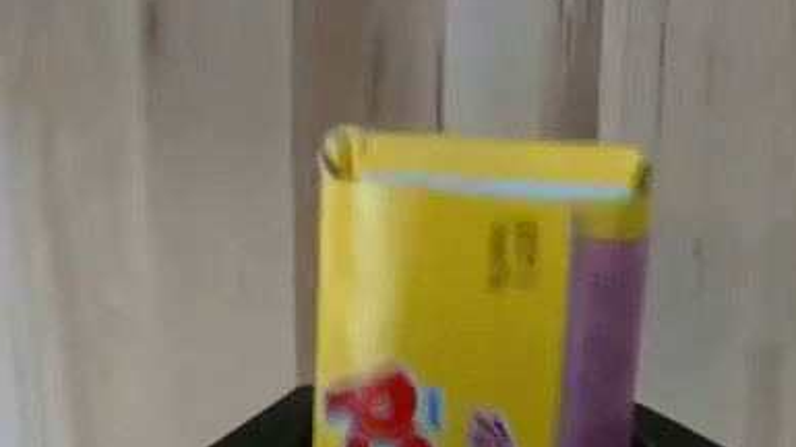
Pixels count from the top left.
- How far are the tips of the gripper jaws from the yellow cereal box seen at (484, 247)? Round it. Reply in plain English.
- The gap between the jaw tips and the yellow cereal box seen at (484, 247) is about 5 cm.
